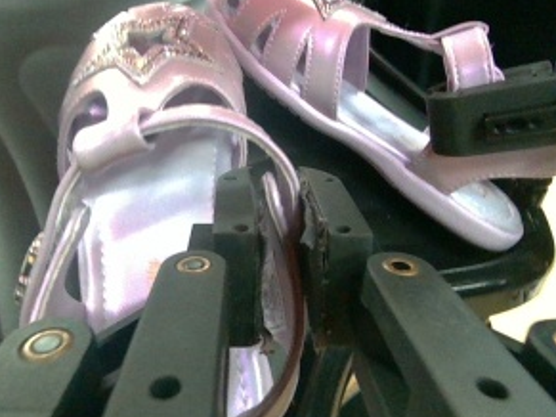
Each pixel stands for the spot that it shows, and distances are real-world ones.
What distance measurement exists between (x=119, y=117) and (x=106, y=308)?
4.7cm

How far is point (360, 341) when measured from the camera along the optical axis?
0.270ft

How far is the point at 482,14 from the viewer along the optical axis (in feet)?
4.029

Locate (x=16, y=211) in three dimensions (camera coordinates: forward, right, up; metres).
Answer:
(0.145, -0.096, -0.001)

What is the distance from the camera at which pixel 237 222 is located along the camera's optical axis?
85mm

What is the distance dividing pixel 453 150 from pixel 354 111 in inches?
2.14

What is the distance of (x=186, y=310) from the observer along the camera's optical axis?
0.063 meters

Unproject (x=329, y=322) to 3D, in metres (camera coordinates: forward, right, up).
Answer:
(0.087, 0.011, -0.024)

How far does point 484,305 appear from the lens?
18.1cm

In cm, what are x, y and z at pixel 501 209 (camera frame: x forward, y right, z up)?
(20.0, 10.3, 0.0)

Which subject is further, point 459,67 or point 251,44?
point 251,44

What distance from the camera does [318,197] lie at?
0.313ft

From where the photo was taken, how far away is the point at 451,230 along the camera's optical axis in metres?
0.189

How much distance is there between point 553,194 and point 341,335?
1.395 feet

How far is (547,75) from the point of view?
0.142m

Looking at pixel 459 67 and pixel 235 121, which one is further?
pixel 459 67

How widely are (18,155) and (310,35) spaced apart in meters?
0.130

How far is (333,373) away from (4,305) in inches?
4.29

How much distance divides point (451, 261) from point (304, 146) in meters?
0.085

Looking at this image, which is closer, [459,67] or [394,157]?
[459,67]

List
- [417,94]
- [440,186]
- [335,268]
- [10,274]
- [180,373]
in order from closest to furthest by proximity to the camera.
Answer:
[180,373] < [335,268] < [10,274] < [440,186] < [417,94]

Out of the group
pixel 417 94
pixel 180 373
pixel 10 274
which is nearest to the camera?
pixel 180 373

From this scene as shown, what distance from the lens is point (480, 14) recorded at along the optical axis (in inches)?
48.44
